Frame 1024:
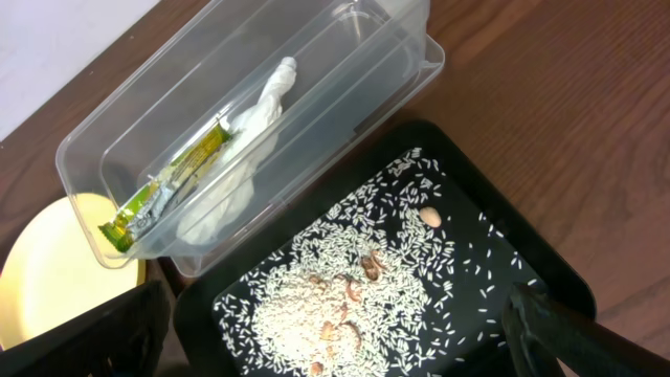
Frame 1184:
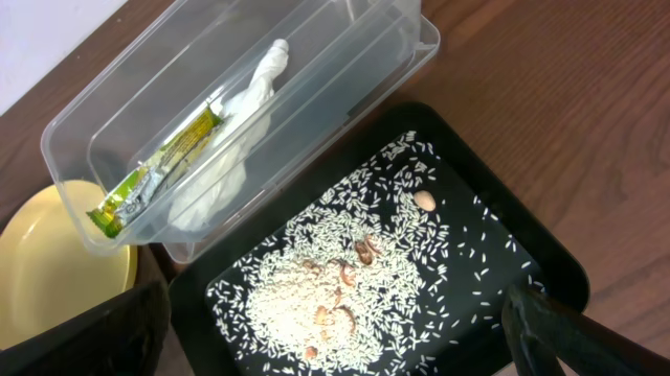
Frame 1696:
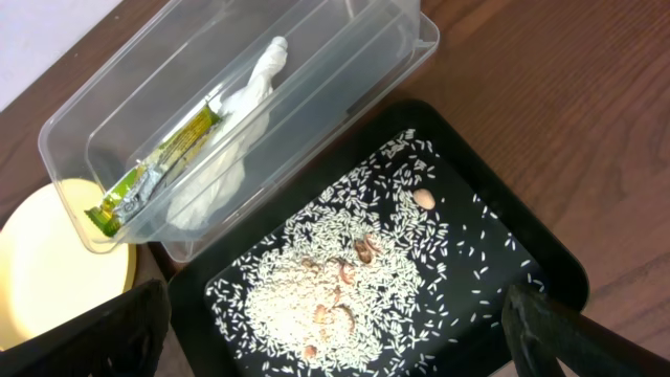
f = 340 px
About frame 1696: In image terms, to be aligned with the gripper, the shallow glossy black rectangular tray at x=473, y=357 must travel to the left.
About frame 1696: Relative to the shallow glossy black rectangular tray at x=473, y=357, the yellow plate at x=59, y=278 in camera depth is farther.
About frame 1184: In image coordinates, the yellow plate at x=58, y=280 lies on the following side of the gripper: left.
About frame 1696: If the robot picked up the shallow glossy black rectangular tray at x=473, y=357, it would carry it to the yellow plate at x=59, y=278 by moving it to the left in the frame.
